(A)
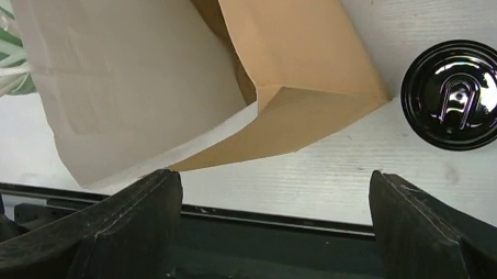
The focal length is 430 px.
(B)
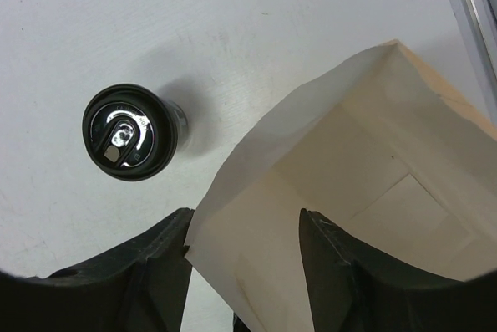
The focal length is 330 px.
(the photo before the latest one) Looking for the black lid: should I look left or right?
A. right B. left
A
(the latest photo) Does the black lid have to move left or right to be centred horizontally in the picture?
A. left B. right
B
